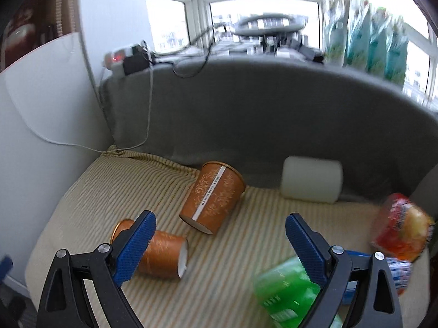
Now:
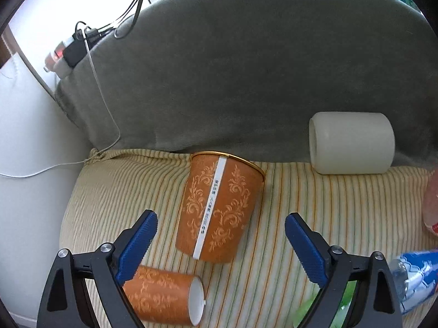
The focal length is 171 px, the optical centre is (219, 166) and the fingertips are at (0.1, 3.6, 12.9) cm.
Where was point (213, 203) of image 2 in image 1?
[213, 189]
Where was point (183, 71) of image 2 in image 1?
[210, 112]
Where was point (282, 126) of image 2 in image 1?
[264, 163]
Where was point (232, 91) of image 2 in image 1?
[237, 133]
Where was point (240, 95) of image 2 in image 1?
[242, 136]
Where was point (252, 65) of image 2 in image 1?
[254, 119]
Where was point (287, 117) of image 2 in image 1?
[269, 157]
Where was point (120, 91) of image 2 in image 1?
[160, 110]
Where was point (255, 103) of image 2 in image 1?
[250, 144]
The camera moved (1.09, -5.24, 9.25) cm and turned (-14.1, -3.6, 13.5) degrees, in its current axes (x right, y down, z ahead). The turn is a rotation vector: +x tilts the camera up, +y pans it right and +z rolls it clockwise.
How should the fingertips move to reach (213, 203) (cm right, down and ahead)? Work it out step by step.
In image 1: (213, 189)
Lens distortion: small
With the camera's turn undone = (213, 189) rotated by (14.1, 3.6, -13.5) degrees = (224, 147)
Shift in y = 147 - 203 = -56 px
Pixels from centre = 147 - 166 = -19 px
Depth = (focal length * move down - pixels from centre * move ahead) / shift = (171 * (-5.24) - (-19) * 9.25) / (-56) = (-896.04 - (-175.75)) / (-56) = -720.29 / (-56) = 12.9 cm
Right of the camera = (x - centre x) * depth / focal length = (213 - 219) * 12.9 / 171 = -0.5 cm
Down from the camera = (y - centre y) * depth / focal length = (203 - 166) * 12.9 / 171 = 2.8 cm
From the fingertips = (right, down, depth) - fingertips = (-0.5, 2.8, 12.9) - (0.1, 3.6, 12.9) = (-0.6, -0.8, 0.0) cm
Between the fingers? yes
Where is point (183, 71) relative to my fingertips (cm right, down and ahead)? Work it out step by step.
In image 1: (210, 112)
Lens distortion: too large to triangulate
Depth: about 15.9 cm
Right of the camera: about -3.8 cm
Down from the camera: about -10.1 cm
From the fingertips = (right, down, depth) - fingertips = (-3.8, -10.1, 15.9) - (0.1, 3.6, 12.9) = (-3.9, -13.7, 3.0) cm
Between the fingers? no
